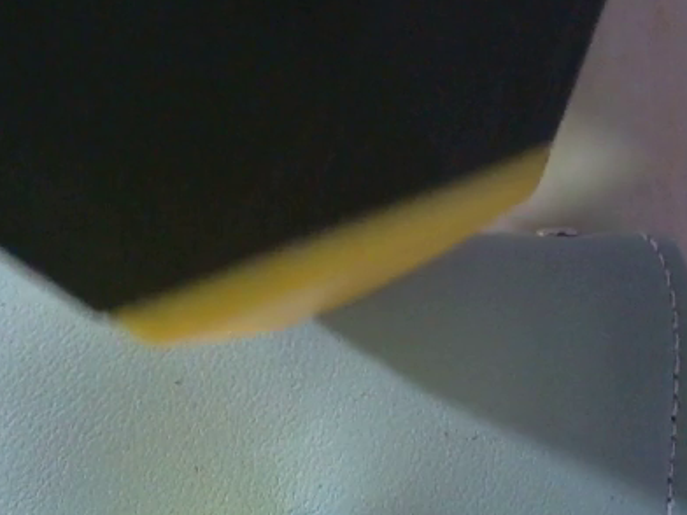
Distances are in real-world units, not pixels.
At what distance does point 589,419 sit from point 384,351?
0.032m

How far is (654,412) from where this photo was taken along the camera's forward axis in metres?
0.099

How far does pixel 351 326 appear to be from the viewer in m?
0.096

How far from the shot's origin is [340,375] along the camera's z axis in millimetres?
96

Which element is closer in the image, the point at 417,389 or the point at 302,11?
the point at 302,11

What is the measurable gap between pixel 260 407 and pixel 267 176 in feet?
0.193

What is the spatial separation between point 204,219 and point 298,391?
0.185 ft

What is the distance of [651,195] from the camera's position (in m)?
0.117

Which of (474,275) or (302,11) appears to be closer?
(302,11)

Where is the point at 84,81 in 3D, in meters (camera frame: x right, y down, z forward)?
(-0.014, -0.009, 0.036)

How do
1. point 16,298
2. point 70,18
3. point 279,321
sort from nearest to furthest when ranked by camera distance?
point 70,18
point 279,321
point 16,298

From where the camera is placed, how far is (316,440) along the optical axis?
9.5 centimetres

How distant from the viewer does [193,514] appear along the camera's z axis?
94mm

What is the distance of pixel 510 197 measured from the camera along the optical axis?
5.3 centimetres

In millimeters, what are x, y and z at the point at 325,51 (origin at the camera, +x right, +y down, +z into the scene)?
(-1, -12, 39)

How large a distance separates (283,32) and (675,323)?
0.083m

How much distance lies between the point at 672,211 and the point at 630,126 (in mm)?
16

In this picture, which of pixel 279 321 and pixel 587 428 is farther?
pixel 587 428

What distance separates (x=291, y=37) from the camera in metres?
0.038

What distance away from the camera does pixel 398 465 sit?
96mm

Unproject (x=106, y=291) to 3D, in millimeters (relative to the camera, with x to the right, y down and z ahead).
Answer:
(-16, 2, 44)

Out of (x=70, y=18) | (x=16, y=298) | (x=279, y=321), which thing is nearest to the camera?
(x=70, y=18)
